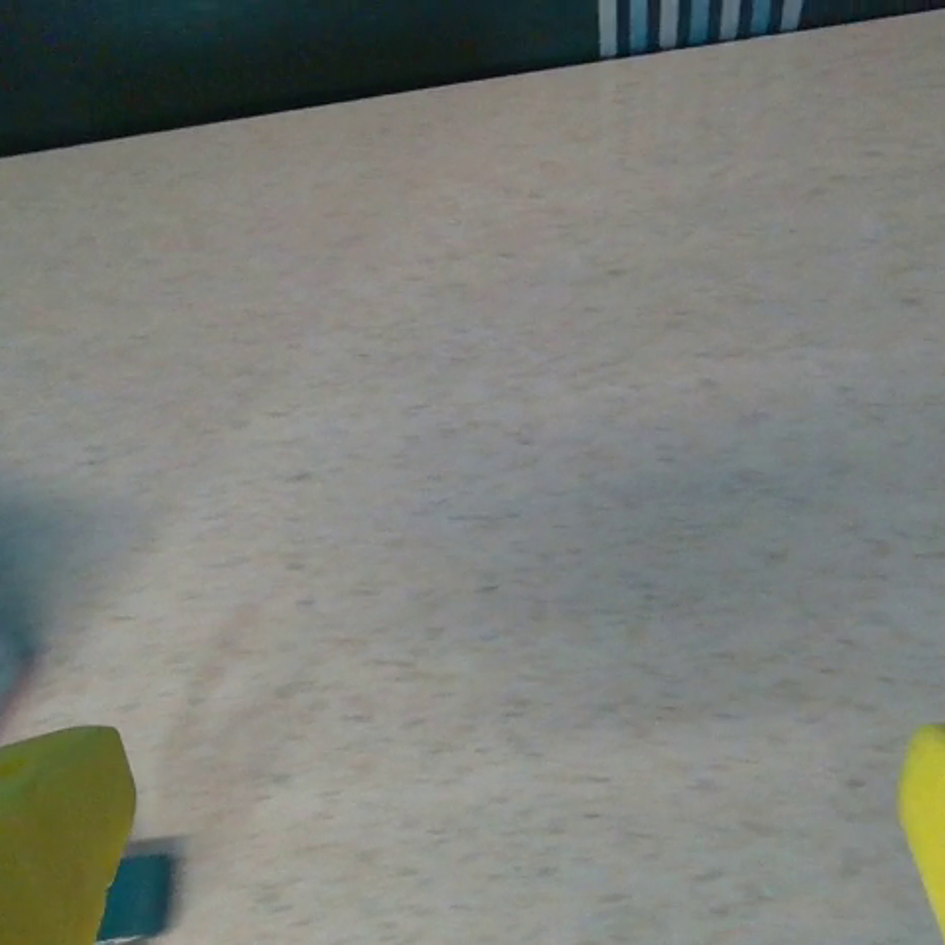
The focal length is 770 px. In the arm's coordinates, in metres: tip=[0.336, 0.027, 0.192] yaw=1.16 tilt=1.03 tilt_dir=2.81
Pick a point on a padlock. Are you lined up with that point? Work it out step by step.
Padlock: at (136, 896)
Spot straight below the gripper: (586, 891)
Gap right in the image ≈ -0.149 m
Gap up in the image ≈ -0.001 m
Image right, in the arm's axes = (cos(yaw), sin(yaw)) = (cos(1.16), sin(1.16)) = (0.399, 0.917)
Image up, in the arm's axes = (-sin(yaw), cos(yaw)) = (-0.917, 0.399)
Move = gap right · image right + gap up · image up = -0.149 · (0.399, 0.917) + (-0.001) · (-0.917, 0.399) = (-0.059, -0.137) m
Target = tip + move = (0.336, 0.027) + (-0.059, -0.137) = (0.277, -0.110) m
Distance to move = √((-0.059)² + (-0.137)²) = 0.149 m
Lined up (within 0.02 m)? 0.149 ≥ 0.02, so no
